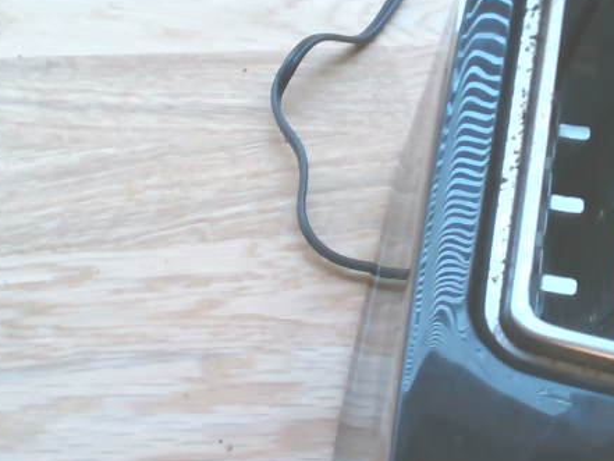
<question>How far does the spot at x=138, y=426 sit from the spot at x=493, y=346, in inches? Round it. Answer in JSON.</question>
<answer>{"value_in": 7}</answer>
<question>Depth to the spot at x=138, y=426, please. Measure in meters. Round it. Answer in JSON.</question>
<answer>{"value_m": 0.30}</answer>
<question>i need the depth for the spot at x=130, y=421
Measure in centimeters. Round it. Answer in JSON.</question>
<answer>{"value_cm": 30}</answer>
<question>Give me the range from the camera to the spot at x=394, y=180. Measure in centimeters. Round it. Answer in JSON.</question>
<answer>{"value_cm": 35}</answer>
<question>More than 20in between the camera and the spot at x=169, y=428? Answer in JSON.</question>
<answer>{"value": false}</answer>
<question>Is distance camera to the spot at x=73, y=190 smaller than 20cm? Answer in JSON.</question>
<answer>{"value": false}</answer>
